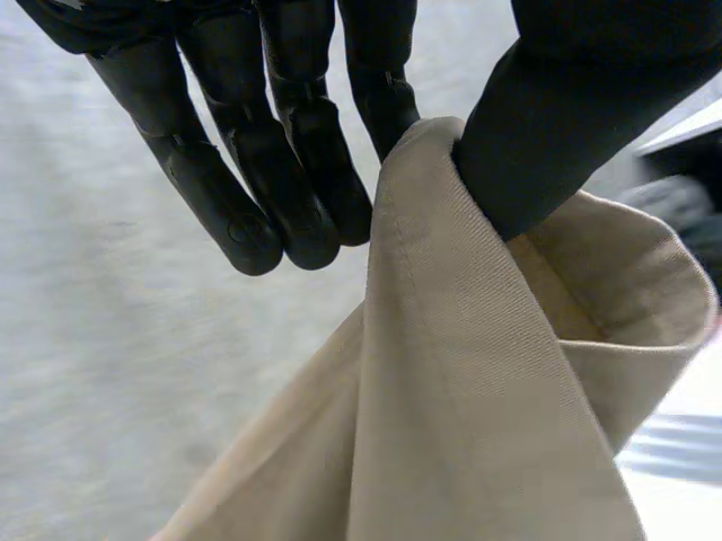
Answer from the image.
In this photo, does the spot at (56, 435) lie less than 40 cm from the point the shot was taken from?
Answer:
no
How much distance separates the camera from the spot at (93, 309)? I need it in centimeters.
Answer:
54.8 cm
Need depth of the spot at (47, 275) from the camera. I need it in centimeters.
Answer:
52.7 cm
What distance separates the spot at (99, 339) from the camera? I need it in centimeters.
Answer:
54.7 cm
Say the depth of the spot at (252, 378). I need it in centimeters.
Answer:
64.5 cm
Between the spot at (93, 309) and the spot at (99, 339), what's the distance? I need it in centimeters.
Answer:
3.9 cm
From this vantage point, how far off is the spot at (20, 429)? I need it in centimeters.
Answer:
49.2 cm
